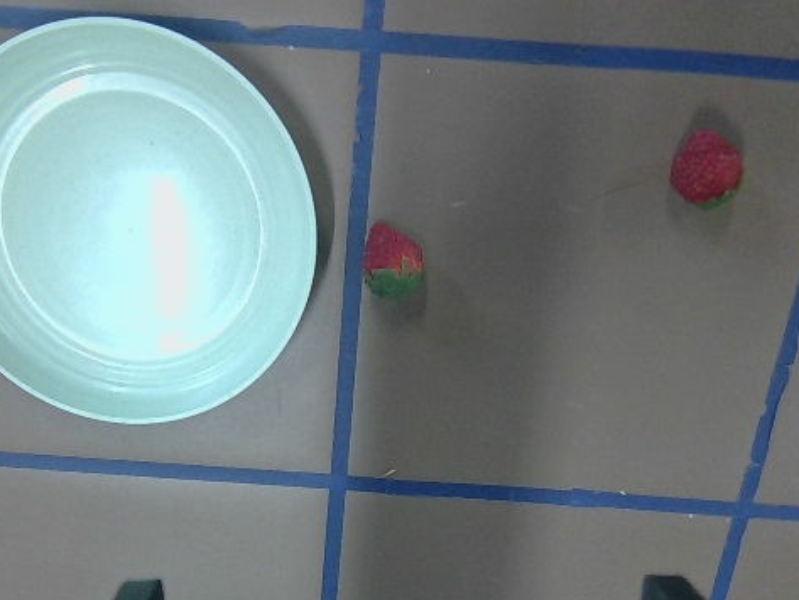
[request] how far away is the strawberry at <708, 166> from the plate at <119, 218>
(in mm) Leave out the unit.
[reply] 288
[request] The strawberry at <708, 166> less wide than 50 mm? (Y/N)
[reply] Y.
